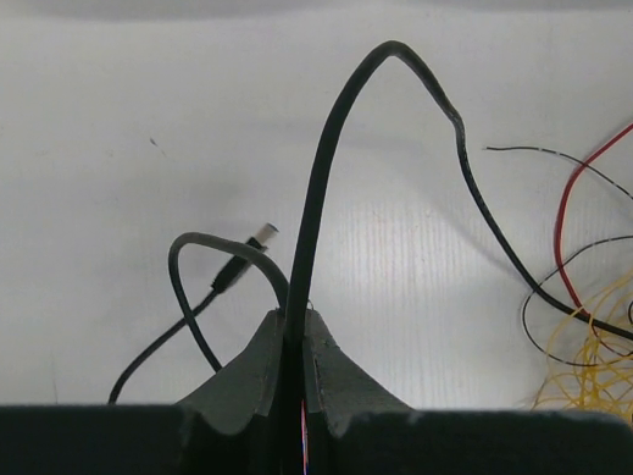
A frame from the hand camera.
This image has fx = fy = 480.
What's the depth to point (x=283, y=14)? I need it in centimeters.
36.2 centimeters
Estimate depth: point (x=333, y=88). I need it in centimeters.
36.4 centimeters
depth from camera for point (x=461, y=281)
I need it in centimeters.
36.8 centimeters
What is the distance between the camera and point (x=443, y=25)? I need it in centimeters.
36.8 centimeters
Camera distance of point (x=588, y=169)? I need it in centimeters.
37.3 centimeters
Looking at this photo, what's the depth of point (x=501, y=375)? I need it in centimeters.
36.9 centimeters
What's the depth to point (x=254, y=198)? I need it in centimeters.
36.0 centimeters
